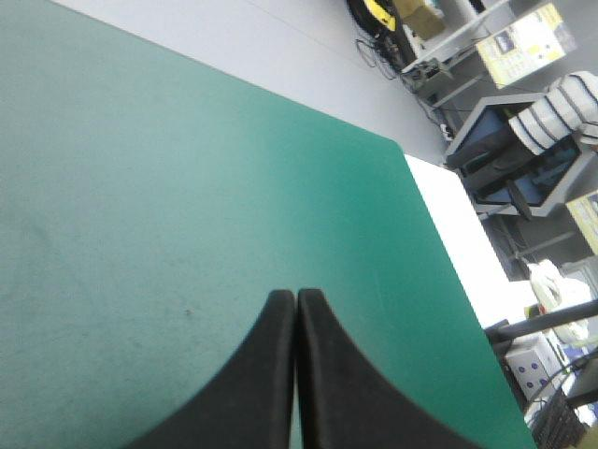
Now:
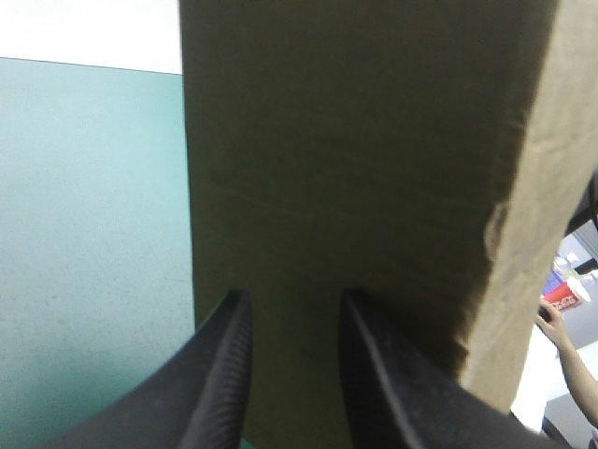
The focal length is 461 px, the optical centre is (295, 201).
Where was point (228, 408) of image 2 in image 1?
on the gripper
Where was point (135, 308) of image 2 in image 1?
hidden
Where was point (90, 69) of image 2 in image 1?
[276, 98]
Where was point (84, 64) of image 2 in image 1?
[273, 92]
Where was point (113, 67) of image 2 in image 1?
[292, 100]
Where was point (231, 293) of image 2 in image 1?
on the gripper
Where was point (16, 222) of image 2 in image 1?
[218, 222]
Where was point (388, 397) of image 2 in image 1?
on the gripper
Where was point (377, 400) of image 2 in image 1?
on the gripper
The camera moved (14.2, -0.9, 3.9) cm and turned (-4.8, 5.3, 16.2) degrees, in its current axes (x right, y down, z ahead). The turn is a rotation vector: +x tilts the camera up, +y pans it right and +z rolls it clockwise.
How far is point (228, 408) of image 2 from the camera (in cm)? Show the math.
In image 1: it moves with the camera, so can't triangulate
Depth by eye ≈ 8.3 cm
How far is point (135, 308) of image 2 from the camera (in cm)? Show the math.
In image 1: hidden, so can't triangulate
Depth by eye ≈ 46.3 cm
